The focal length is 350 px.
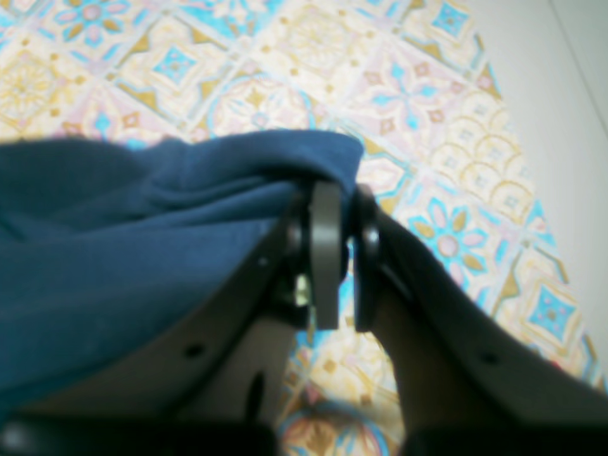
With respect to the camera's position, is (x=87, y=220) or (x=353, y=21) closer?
(x=87, y=220)

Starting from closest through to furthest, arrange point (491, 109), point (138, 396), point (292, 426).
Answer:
point (138, 396) < point (292, 426) < point (491, 109)

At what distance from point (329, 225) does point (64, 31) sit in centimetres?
34.3

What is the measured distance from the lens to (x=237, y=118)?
0.946 feet

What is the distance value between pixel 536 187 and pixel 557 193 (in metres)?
0.018

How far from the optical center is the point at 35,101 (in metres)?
0.299

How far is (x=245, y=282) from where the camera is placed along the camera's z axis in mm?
78

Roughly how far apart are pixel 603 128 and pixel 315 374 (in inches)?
12.25

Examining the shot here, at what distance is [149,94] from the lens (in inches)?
11.68

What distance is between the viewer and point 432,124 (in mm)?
279

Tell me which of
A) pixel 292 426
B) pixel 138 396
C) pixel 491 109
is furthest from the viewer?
pixel 491 109

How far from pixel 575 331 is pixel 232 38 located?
1.182 feet

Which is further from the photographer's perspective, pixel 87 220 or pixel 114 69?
pixel 114 69

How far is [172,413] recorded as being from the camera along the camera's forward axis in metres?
0.047

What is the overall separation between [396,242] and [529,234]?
22.6cm

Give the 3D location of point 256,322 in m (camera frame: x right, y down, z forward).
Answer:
(-0.009, 0.019, 0.070)

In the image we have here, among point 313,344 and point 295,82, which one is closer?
point 313,344

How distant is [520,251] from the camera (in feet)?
0.820

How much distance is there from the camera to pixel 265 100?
0.291 meters

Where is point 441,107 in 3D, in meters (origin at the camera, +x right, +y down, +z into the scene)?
(0.116, -0.101, 0.281)

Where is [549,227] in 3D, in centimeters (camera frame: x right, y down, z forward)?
(19.2, 0.0, 25.3)

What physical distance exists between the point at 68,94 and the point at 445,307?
1.120 ft

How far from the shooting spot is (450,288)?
0.070 meters
